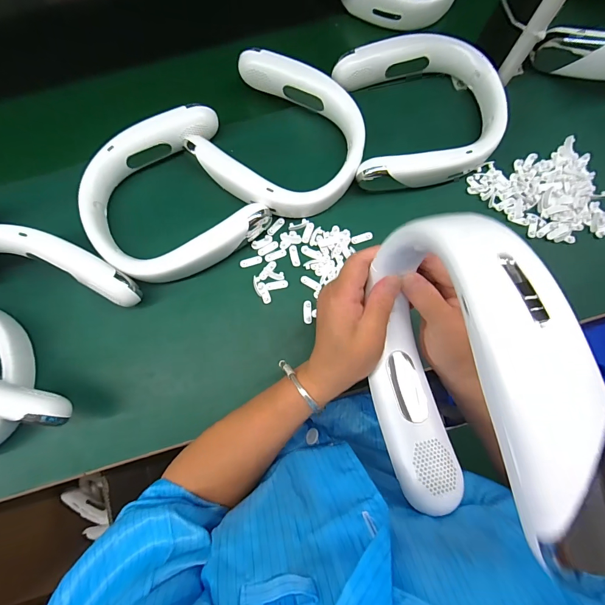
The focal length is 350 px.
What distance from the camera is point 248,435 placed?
0.330 meters

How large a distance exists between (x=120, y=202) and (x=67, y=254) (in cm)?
10.8

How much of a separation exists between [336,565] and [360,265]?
0.681ft

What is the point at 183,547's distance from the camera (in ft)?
0.854

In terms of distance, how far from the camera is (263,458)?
331 mm

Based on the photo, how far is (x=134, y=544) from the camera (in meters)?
0.264

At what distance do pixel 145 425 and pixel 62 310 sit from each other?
178 mm

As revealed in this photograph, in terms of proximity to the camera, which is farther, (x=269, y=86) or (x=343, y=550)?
(x=269, y=86)

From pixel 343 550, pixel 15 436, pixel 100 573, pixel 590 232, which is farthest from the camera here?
pixel 590 232

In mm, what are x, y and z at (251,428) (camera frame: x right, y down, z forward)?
(-48, 118, 330)

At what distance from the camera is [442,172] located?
1.439ft

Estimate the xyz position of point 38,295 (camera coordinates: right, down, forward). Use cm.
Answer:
(-33.3, -0.9, 44.5)

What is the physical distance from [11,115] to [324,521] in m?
0.844

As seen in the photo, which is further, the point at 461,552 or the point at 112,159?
the point at 112,159

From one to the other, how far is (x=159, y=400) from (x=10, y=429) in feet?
0.540

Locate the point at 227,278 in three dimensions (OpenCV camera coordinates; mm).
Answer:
(-94, -30, 445)

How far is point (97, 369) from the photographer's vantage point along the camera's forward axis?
1.394 feet

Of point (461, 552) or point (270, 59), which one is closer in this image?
point (461, 552)

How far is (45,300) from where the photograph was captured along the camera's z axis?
0.445m

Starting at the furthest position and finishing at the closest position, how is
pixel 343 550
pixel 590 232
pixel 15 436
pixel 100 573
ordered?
pixel 590 232 → pixel 15 436 → pixel 100 573 → pixel 343 550

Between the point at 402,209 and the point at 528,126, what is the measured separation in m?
0.208

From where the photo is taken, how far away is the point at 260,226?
1.468ft

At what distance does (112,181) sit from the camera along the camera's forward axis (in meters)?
0.447
